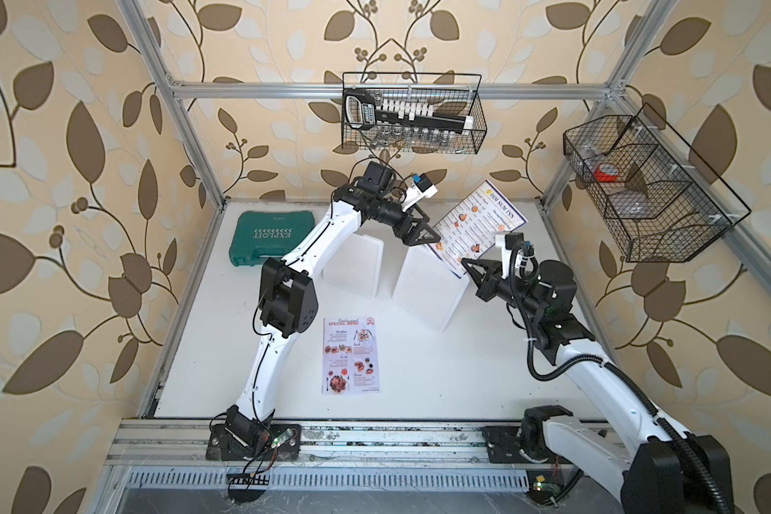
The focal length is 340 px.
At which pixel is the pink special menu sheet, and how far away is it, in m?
(350, 356), 0.881 m
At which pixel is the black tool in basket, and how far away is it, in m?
(363, 107), 0.851 m
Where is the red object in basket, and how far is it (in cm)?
(601, 176), 82.5 cm
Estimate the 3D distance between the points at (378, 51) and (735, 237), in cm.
81.5
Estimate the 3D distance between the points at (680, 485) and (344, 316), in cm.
69.0
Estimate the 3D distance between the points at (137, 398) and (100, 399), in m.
0.137
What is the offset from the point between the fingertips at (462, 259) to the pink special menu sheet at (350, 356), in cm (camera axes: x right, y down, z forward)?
-25.6, 25.6, 10.2
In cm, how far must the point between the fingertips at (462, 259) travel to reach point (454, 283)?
5.7
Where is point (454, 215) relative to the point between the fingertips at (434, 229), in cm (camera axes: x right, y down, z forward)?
4.2, -3.3, -2.6
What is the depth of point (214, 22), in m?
0.823
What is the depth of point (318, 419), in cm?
79.4
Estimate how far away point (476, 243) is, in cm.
76.0
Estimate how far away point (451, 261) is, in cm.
79.5
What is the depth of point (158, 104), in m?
0.930
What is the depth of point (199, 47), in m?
0.869
